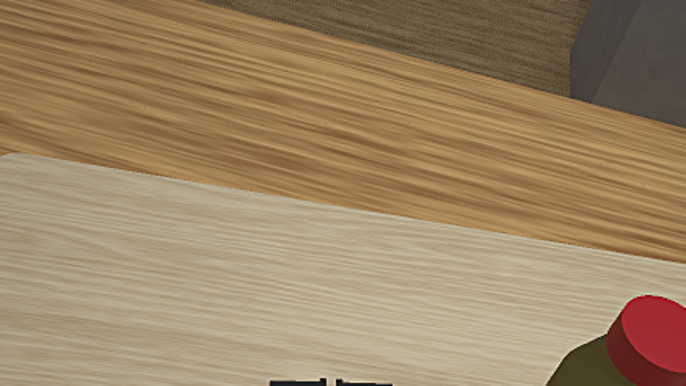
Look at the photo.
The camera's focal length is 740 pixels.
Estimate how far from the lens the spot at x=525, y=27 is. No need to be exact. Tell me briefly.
About 196 centimetres.
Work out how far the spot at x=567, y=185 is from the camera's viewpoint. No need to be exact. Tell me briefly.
The spot at x=567, y=185 sits about 49 centimetres away.
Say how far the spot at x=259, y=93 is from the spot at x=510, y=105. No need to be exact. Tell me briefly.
About 18 centimetres apart.
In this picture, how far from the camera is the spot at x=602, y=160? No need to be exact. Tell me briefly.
I'd say 51 centimetres.
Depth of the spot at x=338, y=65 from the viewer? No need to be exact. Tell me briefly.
Somewhere near 55 centimetres.
